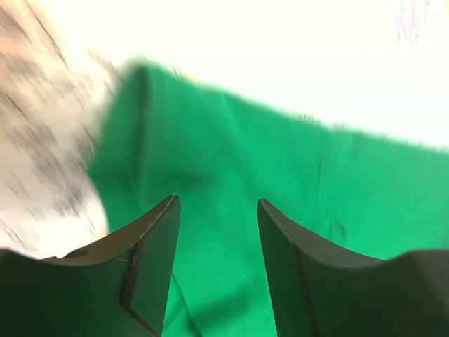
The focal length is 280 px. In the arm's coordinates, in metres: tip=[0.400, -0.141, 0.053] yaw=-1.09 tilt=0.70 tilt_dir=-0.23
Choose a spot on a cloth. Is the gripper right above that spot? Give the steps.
Cloth: pixel (205, 145)
Spot straight below the gripper: (194, 184)
Error right in the image ≈ 0.006 m
Error up in the image ≈ 0.025 m
Image right, in the arm's axes = (cos(yaw), sin(yaw)) = (cos(-1.09), sin(-1.09)) = (0.462, -0.887)
Image up, in the arm's axes = (-sin(yaw), cos(yaw)) = (0.887, 0.462)
Move = error right × image right + error up × image up = 0.006 × (0.462, -0.887) + 0.025 × (0.887, 0.462) = (0.025, 0.006) m
New position = tip + move = (0.400, -0.141) + (0.025, 0.006) = (0.425, -0.135) m
Length of the move = √(0.025² + 0.006²) = 0.026 m
Lined up (within 0.02 m)? 0.026 ≥ 0.02, so no
